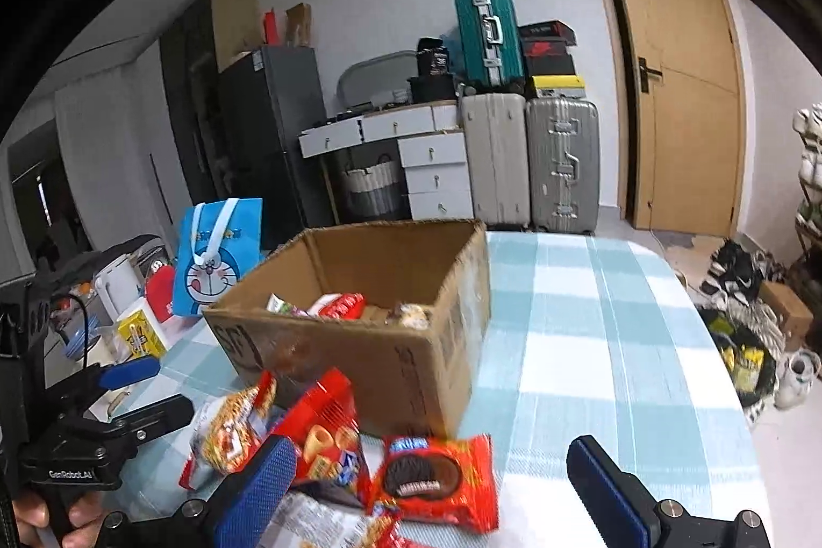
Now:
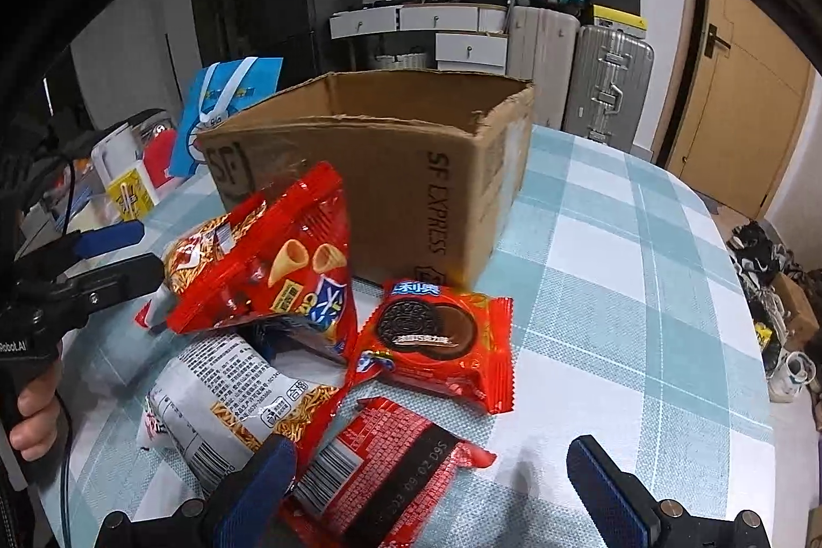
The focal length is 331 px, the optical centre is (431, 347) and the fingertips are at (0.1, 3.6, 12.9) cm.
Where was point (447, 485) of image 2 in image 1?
out of view
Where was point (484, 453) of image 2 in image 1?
out of view
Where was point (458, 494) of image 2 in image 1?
out of view
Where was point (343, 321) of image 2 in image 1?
[361, 478]
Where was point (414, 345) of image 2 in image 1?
[413, 494]
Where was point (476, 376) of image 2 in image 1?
[466, 508]
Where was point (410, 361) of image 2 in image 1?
[413, 505]
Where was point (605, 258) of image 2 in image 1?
[574, 366]
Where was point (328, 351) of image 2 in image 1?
[351, 501]
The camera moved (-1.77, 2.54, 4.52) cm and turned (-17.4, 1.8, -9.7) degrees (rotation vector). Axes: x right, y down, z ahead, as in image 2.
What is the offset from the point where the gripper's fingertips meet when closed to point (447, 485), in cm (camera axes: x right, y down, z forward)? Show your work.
In image 1: out of view, so can't triangulate
Depth by eye ≈ 12.5 cm
Right of the camera ≈ 0.6 cm
Down from the camera ≈ 5.6 cm
From the fingertips = (right, down, depth) - fingertips = (0.6, 5.6, 12.5) - (0.1, 3.6, 12.9) = (0.5, 2.0, -0.4) cm
Would closing now pinch that exact spot? maybe
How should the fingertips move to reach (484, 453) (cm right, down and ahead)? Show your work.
In image 1: out of view, so can't triangulate
Depth by eye ≈ 14.0 cm
Right of the camera ≈ 2.3 cm
Down from the camera ≈ 4.7 cm
From the fingertips = (right, down, depth) - fingertips = (2.3, 4.7, 14.0) - (0.1, 3.6, 12.9) = (2.2, 1.1, 1.1) cm
Would closing now pinch that exact spot? maybe
